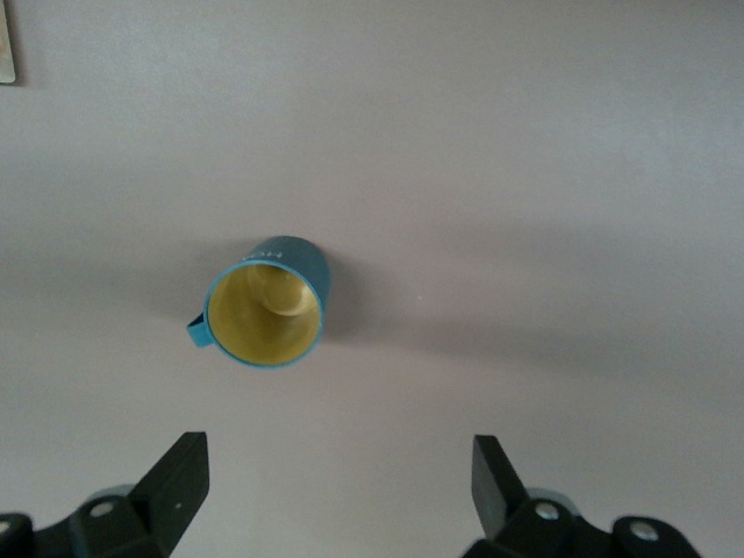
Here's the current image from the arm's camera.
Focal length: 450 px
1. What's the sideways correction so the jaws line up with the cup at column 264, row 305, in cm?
Just about 8.7 centimeters to the left.
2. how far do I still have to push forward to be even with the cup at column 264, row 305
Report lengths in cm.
That'd be 25.0 centimeters.
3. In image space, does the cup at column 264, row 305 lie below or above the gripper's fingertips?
In the photo, the cup at column 264, row 305 is above the gripper's fingertips.
